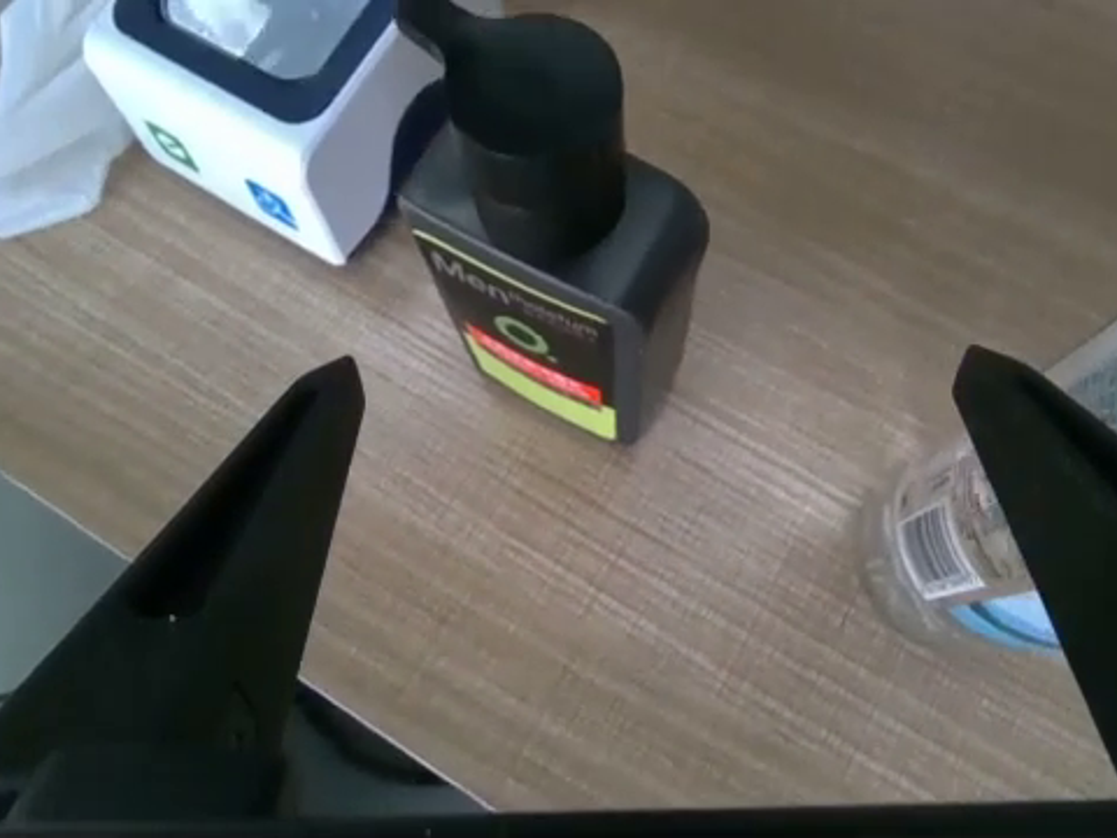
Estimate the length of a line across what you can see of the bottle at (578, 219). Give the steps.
Physical size ≈ 6.5 cm
Opposite edges: (410, 222), (706, 218)
Apparent size = √((706 − 410)² + (222 − 218)²) = 296 px
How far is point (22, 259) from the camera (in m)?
0.272
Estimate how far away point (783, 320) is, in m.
0.267
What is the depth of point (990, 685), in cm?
22.9
